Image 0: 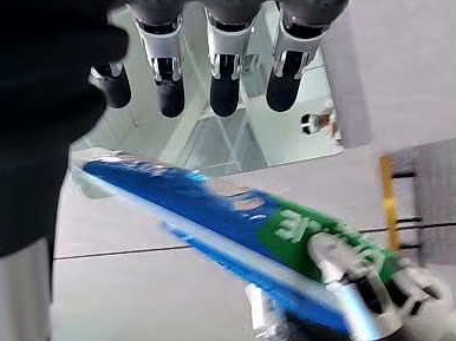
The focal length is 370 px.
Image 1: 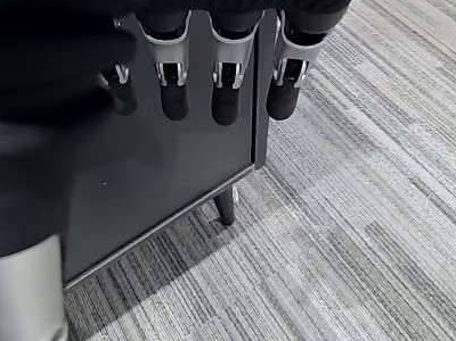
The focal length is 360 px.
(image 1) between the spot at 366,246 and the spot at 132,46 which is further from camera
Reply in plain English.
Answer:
The spot at 366,246 is more distant.
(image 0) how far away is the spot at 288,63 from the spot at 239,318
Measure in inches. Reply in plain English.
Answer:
About 39.4 inches.
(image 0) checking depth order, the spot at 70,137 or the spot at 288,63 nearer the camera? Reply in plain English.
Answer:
The spot at 70,137 is closer to the camera.
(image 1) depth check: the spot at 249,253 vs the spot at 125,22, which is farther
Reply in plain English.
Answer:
It's the spot at 249,253.
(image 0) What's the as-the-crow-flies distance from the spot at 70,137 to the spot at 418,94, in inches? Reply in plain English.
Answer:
I get 25.0 inches.
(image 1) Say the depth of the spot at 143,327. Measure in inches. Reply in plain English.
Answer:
Looks like 22.5 inches.
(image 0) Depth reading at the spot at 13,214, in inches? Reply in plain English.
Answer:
The camera is 2.6 inches from the spot at 13,214.
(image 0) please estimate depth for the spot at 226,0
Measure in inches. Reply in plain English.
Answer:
Close to 4.1 inches.
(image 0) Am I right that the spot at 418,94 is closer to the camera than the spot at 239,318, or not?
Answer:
yes
